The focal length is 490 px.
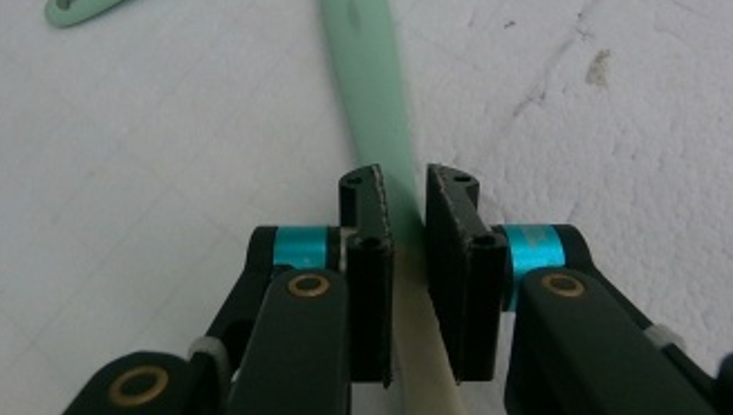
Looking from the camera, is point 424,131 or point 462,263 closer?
point 462,263

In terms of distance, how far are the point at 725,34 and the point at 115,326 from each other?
0.522 feet

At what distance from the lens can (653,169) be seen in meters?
0.109

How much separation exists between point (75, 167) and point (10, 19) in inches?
2.29

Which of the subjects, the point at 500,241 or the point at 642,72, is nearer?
the point at 500,241

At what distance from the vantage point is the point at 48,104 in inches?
5.10

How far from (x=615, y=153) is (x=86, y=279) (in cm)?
12.6

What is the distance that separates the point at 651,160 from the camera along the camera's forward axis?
11.0 centimetres

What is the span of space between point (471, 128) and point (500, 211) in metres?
0.021

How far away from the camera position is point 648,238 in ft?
0.344

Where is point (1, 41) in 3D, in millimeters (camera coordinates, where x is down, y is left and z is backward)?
(-49, 107, -138)

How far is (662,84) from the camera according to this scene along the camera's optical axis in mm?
115

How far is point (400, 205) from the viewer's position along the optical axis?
0.097 meters

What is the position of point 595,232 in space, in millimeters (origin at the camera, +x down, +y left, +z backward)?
(5, -49, -106)

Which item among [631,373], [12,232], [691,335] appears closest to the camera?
[631,373]

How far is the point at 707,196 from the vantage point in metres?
0.106

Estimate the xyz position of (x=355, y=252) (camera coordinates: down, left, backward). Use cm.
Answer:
(0.6, 0.2, -7.0)

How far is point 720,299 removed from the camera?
0.328ft

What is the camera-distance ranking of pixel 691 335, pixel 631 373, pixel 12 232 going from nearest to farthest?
pixel 631 373
pixel 691 335
pixel 12 232

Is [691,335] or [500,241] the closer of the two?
[500,241]

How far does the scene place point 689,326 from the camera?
99 millimetres

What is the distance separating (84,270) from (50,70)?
61 millimetres
